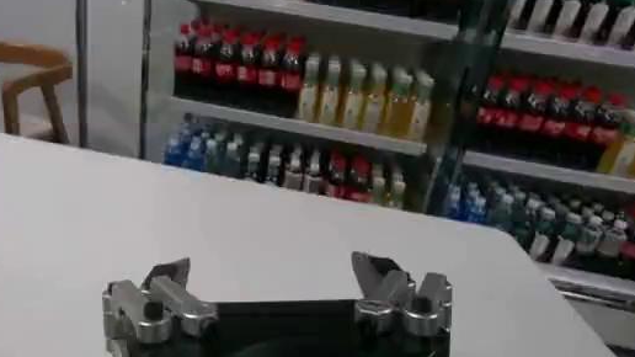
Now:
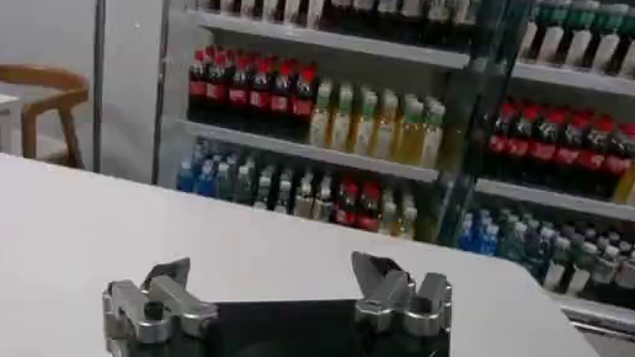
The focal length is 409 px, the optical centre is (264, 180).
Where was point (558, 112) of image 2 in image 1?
[545, 84]
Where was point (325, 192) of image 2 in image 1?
[314, 167]
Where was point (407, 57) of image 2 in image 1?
[396, 28]
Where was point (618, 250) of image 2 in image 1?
[601, 220]
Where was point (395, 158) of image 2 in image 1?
[384, 131]
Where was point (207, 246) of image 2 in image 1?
[193, 219]
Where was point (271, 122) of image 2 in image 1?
[259, 97]
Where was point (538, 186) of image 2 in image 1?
[525, 158]
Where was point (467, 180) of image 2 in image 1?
[455, 153]
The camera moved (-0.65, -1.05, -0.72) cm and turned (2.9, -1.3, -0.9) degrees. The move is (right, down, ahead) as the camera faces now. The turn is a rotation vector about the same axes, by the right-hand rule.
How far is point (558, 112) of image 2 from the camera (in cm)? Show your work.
Same point in image 1: (545, 84)
Lens distortion: small
Corrected for the turn = (545, 84) rotated by (-2.9, 1.3, 0.9) degrees = (557, 109)
Shift in y = 109 − 112 = -3 px, too small to triangulate
Depth by eye ≈ 127.2 cm
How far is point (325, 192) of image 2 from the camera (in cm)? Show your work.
Same point in image 1: (314, 167)
Lens distortion: small
Corrected for the turn = (314, 167) rotated by (-2.9, 1.3, 0.9) degrees = (323, 189)
Shift in y = 189 − 192 = -3 px, too small to triangulate
Depth by eye ≈ 139.2 cm
